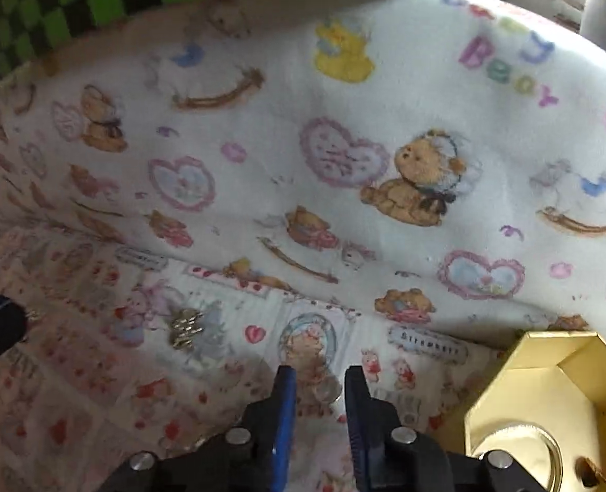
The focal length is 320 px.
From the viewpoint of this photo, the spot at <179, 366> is 14 cm away.
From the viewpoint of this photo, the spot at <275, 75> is 8 cm away.
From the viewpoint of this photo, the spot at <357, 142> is 9 cm away.
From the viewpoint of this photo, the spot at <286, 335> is 15 cm away.
